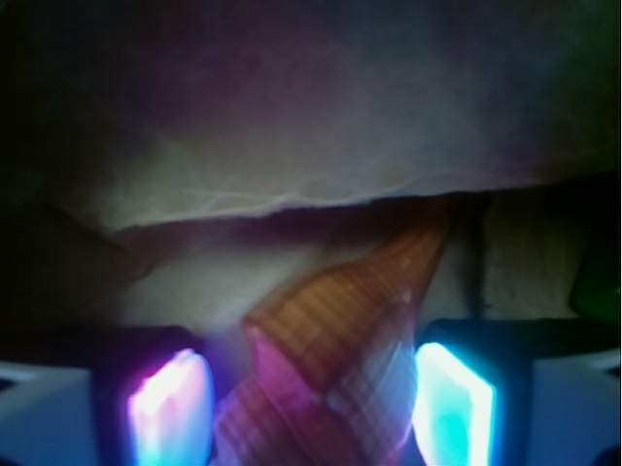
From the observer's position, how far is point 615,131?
6.4 cm
